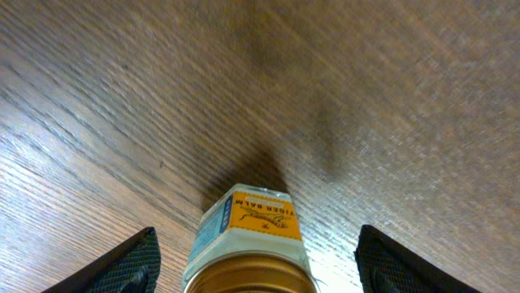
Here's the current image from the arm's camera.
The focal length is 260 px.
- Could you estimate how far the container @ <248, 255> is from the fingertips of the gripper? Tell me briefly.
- The straight-line distance between the gripper tips and the container @ <248, 255> is 2.6 centimeters.
